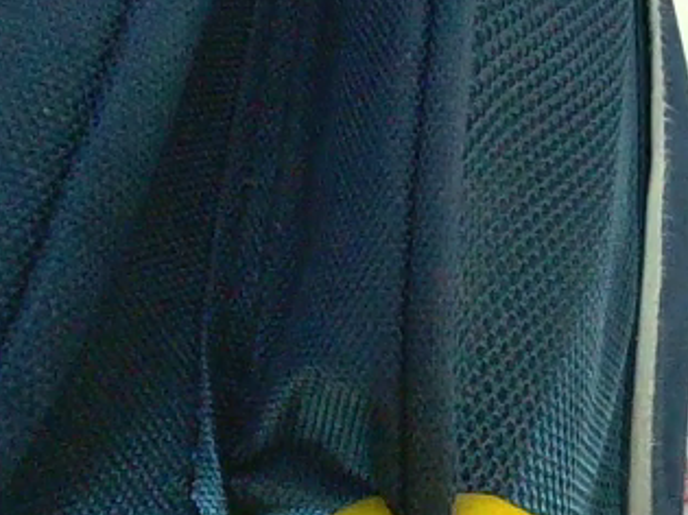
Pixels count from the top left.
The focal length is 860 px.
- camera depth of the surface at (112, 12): 9.0 centimetres
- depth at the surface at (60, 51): 8.7 centimetres
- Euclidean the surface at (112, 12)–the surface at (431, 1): 3.3 centimetres
